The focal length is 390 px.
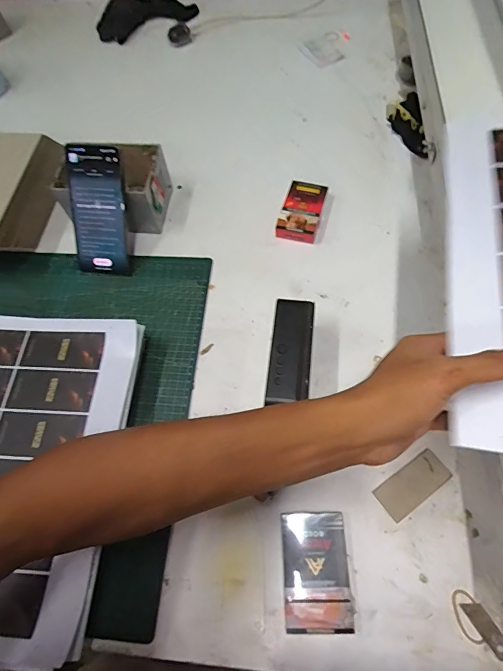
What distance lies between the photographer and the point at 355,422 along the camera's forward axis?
9.86 inches

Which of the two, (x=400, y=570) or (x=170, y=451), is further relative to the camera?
(x=400, y=570)

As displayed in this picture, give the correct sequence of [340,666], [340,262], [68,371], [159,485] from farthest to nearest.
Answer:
[340,262]
[68,371]
[340,666]
[159,485]

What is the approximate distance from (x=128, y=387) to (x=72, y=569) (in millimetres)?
177

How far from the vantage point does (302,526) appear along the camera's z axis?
1.272 ft

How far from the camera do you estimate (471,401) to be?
266 mm

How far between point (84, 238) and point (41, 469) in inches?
14.28

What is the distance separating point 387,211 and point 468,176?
0.241 meters

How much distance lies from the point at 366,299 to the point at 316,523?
285mm

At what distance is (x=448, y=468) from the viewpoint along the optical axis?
41.7 centimetres

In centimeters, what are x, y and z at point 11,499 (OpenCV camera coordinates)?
(-15.7, 10.7, 25.6)

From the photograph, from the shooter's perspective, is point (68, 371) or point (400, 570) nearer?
point (400, 570)

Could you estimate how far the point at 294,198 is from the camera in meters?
0.574

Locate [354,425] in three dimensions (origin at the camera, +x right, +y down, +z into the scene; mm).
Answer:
(66, 57, 251)

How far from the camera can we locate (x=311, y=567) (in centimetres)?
37.1

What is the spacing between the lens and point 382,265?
54.4cm

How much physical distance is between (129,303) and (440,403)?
41.6cm

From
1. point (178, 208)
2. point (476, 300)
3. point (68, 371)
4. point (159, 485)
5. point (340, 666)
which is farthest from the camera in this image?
point (178, 208)

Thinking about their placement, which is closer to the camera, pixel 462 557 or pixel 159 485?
pixel 159 485

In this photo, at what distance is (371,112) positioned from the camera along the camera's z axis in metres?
0.684

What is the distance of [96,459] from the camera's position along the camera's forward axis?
0.264 m

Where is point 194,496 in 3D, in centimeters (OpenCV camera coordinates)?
(-3.9, 10.9, 26.6)

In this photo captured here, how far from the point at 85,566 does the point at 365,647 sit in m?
0.265
